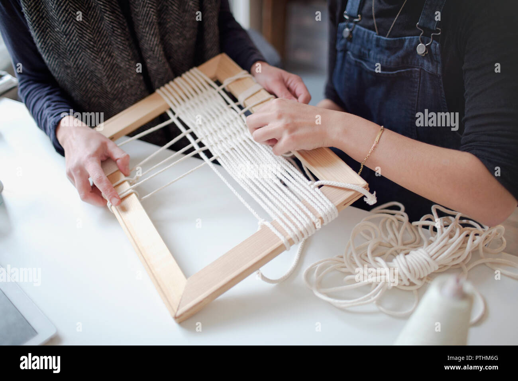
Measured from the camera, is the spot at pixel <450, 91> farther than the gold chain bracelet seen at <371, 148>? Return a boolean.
true
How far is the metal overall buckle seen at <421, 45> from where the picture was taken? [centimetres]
roughly 64.1cm
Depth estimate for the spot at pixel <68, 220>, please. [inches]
roughly 23.9in
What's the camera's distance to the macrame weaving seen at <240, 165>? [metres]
roughly 0.601m
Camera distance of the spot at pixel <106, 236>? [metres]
roughly 0.588m
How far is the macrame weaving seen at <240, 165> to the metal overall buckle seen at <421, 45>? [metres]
roughly 0.291m
